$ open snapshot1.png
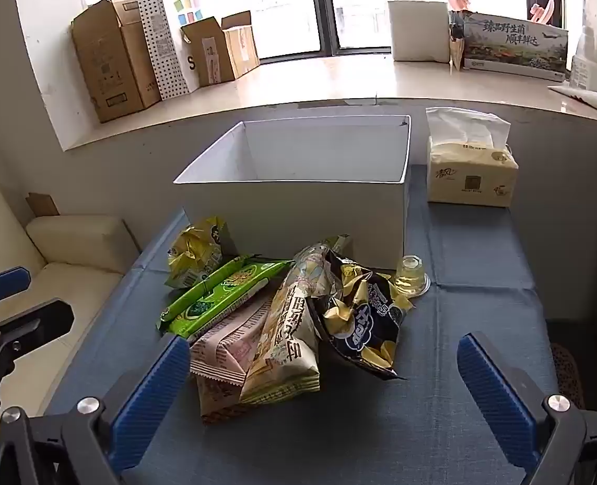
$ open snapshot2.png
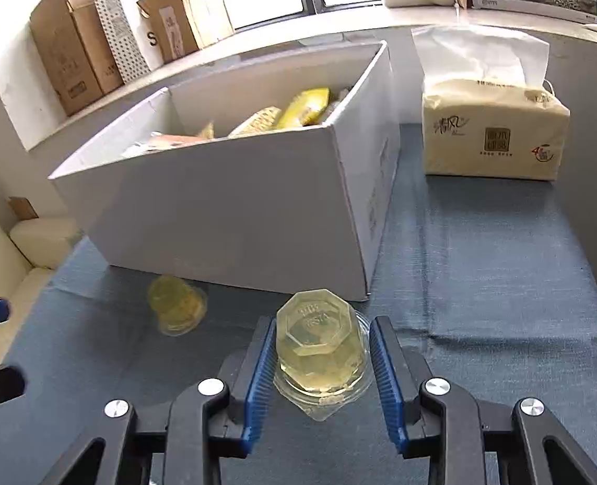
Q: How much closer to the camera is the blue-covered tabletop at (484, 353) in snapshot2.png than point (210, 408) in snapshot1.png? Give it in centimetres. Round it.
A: 11
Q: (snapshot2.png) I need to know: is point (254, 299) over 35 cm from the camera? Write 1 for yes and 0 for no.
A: 0
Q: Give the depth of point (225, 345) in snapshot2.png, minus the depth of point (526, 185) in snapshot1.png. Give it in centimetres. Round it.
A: -30
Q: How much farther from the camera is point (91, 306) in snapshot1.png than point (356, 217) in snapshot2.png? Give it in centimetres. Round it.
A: 67
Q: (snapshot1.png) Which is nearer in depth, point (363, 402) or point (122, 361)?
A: point (363, 402)
